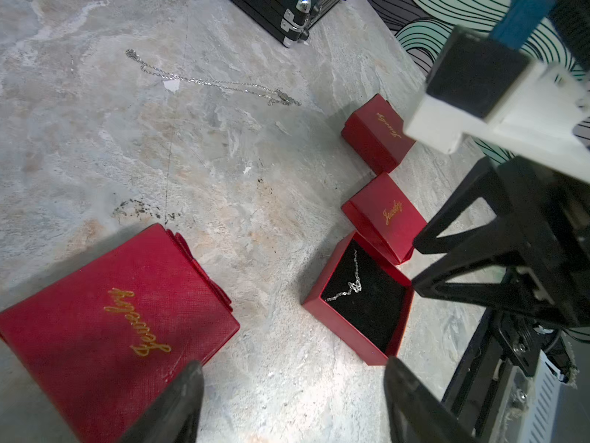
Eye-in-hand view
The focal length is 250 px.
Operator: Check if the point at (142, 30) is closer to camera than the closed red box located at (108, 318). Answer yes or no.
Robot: No.
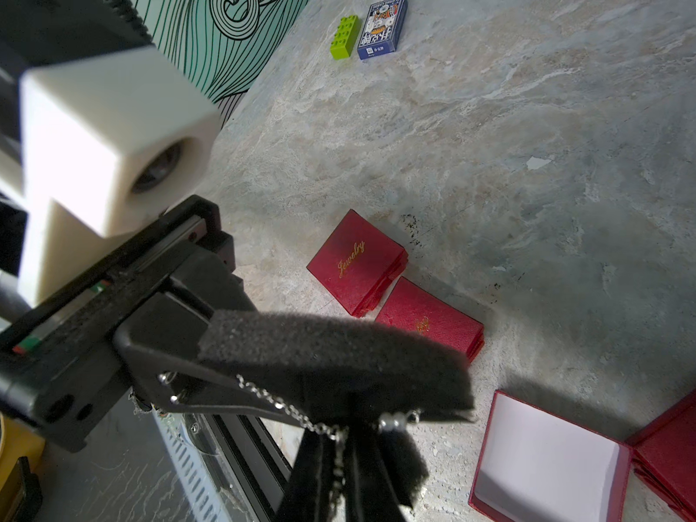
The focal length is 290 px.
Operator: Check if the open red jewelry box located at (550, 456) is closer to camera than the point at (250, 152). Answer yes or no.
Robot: Yes.
